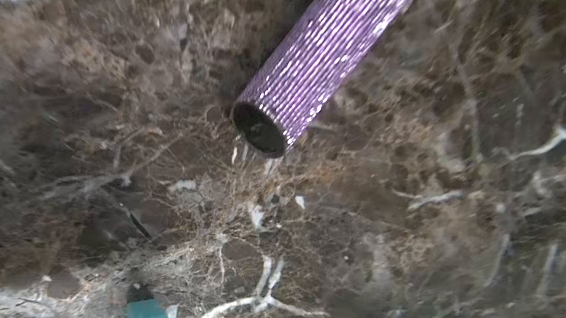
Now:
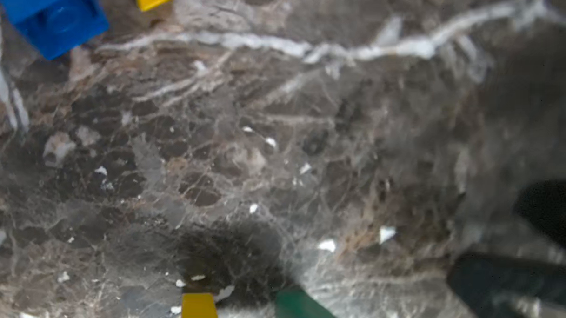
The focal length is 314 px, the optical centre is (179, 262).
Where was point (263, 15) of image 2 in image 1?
[65, 305]
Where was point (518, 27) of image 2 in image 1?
[257, 310]
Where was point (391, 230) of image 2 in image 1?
out of view
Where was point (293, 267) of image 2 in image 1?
out of view
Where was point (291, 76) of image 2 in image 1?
out of view
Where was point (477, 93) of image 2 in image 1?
out of view
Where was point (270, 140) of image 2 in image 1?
out of view
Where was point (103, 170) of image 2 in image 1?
out of view
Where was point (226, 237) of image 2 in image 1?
out of view
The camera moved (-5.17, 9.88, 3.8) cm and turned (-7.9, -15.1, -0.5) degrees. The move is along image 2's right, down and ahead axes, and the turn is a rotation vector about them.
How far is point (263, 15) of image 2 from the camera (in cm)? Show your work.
Match in image 1: (65, 305)
Lens distortion: small, but non-square pixels can throw off triangulation
Estimated depth ≈ 13.7 cm
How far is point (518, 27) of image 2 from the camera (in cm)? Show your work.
Match in image 1: (257, 310)
Lens distortion: small, but non-square pixels can throw off triangulation
Estimated depth ≈ 13.6 cm
